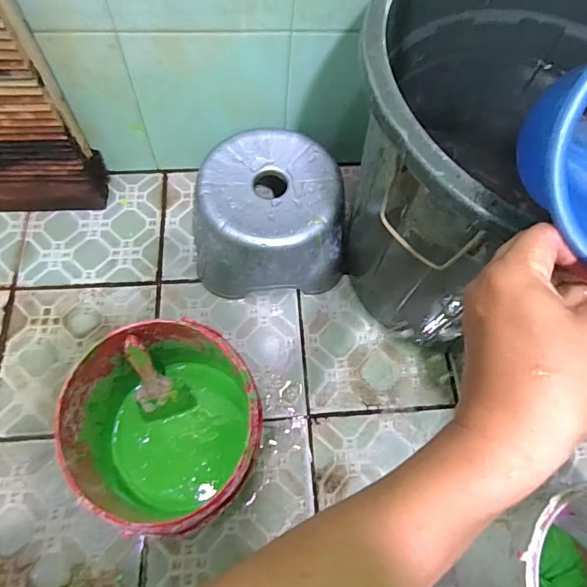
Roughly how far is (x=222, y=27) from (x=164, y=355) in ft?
1.328

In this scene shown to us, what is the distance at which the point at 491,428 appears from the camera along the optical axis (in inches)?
8.26

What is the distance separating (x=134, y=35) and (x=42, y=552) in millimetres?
609

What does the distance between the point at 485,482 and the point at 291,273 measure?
17.06 inches

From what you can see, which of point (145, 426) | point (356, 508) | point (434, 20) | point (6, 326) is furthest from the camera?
point (6, 326)

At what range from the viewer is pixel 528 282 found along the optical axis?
22.2 cm

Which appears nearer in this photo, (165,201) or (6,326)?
(6,326)

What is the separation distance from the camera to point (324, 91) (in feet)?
2.017

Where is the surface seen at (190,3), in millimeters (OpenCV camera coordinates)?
(-114, -322, 494)

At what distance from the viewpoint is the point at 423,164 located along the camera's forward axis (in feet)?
1.042

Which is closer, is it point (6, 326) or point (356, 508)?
point (356, 508)

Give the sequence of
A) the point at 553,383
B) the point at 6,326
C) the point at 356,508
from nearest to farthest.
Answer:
the point at 553,383
the point at 356,508
the point at 6,326

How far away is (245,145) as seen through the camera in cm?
62.0

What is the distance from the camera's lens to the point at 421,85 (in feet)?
1.885

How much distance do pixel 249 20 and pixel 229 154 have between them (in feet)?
0.538

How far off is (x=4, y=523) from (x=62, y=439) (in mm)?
242

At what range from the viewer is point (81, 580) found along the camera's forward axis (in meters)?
0.549

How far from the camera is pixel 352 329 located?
66.6 cm

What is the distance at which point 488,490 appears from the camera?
0.666 ft

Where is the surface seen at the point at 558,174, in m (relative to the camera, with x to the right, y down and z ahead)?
(0.137, -0.062, 0.238)

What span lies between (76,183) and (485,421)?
61.4 cm

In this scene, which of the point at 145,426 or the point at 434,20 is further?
the point at 145,426

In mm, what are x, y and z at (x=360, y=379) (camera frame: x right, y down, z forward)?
(92, 114, 644)
